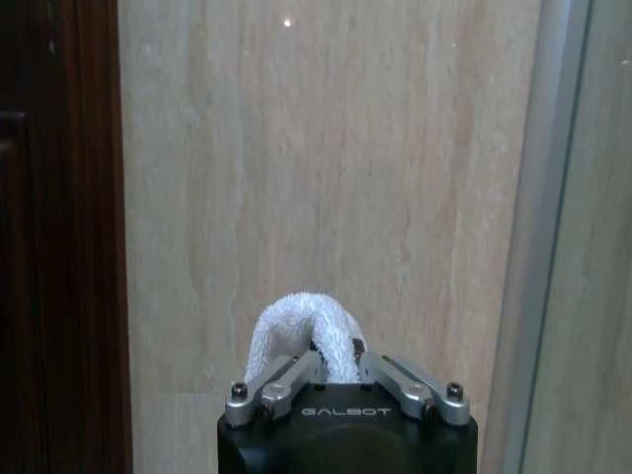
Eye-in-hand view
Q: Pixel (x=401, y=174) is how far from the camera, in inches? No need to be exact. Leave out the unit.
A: 15
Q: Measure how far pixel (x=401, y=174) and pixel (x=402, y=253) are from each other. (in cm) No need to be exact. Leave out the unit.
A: 7
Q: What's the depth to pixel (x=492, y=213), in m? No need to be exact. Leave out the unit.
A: 0.40
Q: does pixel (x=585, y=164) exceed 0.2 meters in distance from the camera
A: yes
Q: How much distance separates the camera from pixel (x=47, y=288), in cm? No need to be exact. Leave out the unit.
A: 49
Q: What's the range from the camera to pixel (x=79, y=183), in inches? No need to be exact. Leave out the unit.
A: 14
